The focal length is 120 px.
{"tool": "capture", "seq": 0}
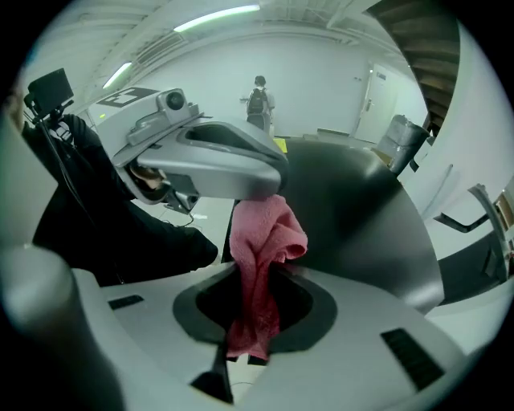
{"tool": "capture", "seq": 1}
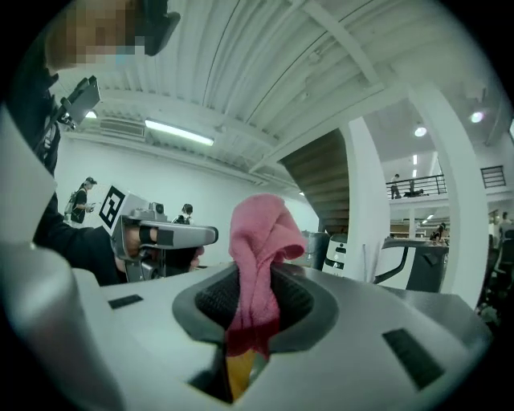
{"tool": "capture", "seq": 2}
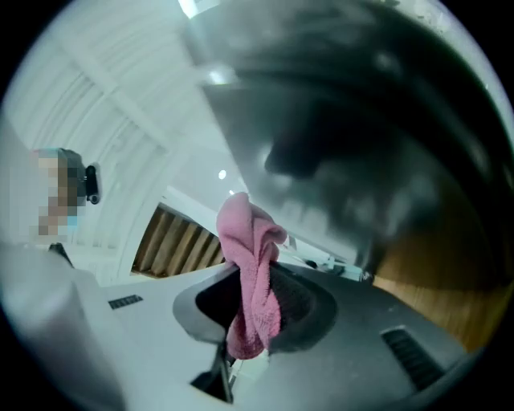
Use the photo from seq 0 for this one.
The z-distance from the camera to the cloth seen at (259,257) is 0.1 m.
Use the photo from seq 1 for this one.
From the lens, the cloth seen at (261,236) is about 0.1 m away.
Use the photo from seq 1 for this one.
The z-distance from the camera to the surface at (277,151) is 2.0 m.
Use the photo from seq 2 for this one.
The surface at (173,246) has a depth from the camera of 1.8 m.
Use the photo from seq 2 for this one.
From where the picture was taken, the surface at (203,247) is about 2.2 m away.
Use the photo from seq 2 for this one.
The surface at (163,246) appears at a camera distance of 1.7 m.
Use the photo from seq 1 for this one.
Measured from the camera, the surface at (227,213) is 3.3 m away.
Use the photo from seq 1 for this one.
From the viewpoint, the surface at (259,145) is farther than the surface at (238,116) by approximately 0.6 m.
